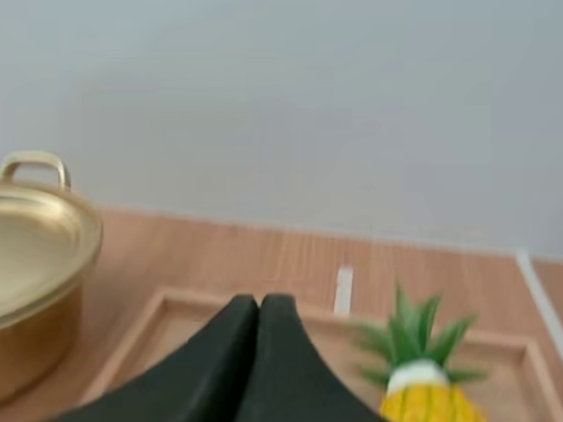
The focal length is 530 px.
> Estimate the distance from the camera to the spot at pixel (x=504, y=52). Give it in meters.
0.43 m
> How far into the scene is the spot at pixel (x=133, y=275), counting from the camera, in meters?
0.49 m
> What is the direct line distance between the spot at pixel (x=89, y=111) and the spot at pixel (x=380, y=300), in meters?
0.34 m
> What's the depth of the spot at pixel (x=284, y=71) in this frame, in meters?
0.47 m
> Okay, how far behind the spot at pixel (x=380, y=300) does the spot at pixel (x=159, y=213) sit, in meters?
0.11 m
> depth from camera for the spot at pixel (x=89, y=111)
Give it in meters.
0.53 m
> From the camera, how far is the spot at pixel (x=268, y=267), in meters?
0.51 m
